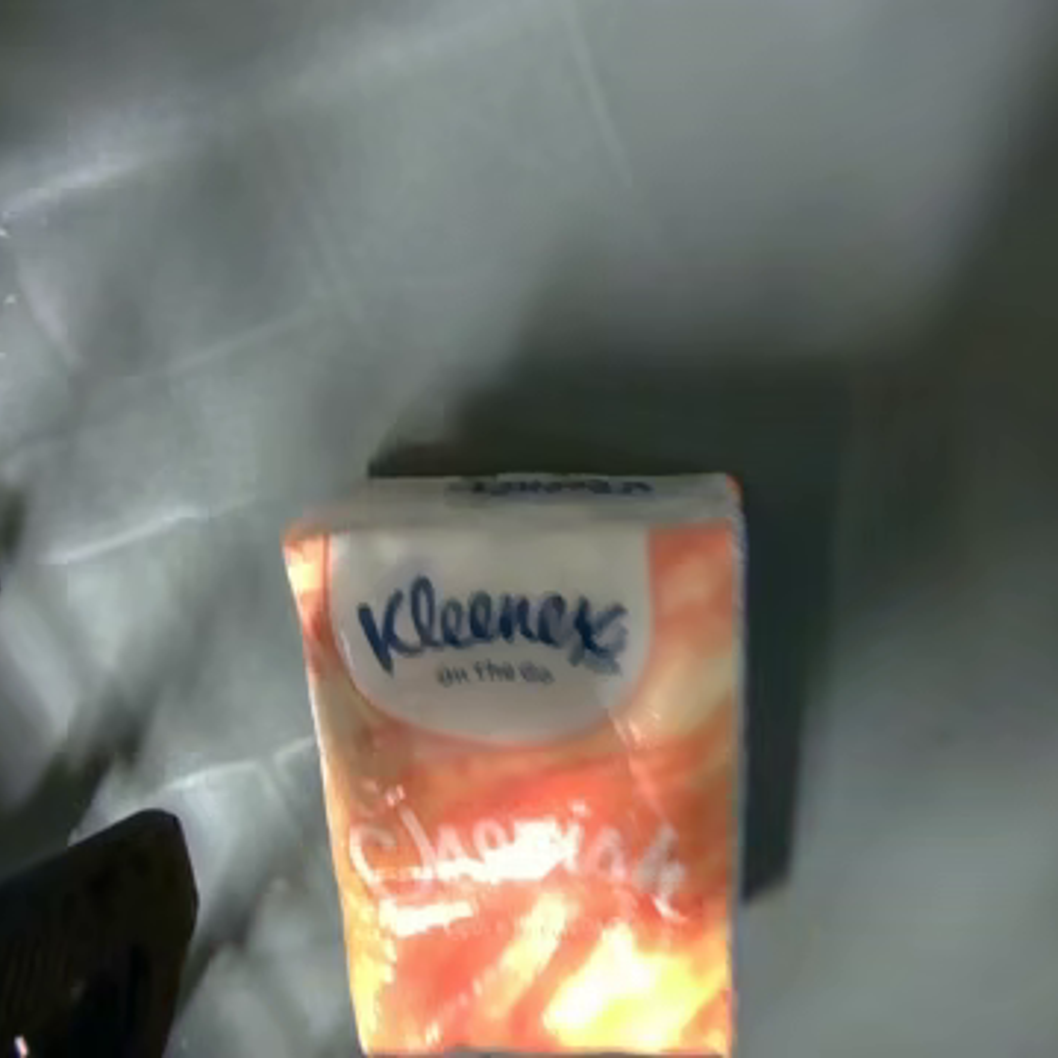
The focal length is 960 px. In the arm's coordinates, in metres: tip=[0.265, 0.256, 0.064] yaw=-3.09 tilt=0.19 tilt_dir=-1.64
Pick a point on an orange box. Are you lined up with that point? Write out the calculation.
Orange box: at (518, 601)
Where the gripper would land: (628, 808)
Gap right in the image ≈ -0.012 m
Gap up in the image ≈ 0.024 m
Image right, in the arm's axes = (cos(yaw), sin(yaw)) = (cos(-3.09), sin(-3.09)) = (-0.999, -0.052)
Image up, in the arm's axes = (-sin(yaw), cos(yaw)) = (0.052, -0.999)
Move = gap right · image right + gap up · image up = -0.012 · (-0.999, -0.052) + 0.024 · (0.052, -0.999) = (0.013, -0.023) m
Goal = tip + move = (0.265, 0.256) + (0.013, -0.023) = (0.278, 0.233) m
Length of the move = √(0.013² + (-0.023)²) = 0.026 m
Lined up (within 0.02 m)? 0.026 ≥ 0.02, so no
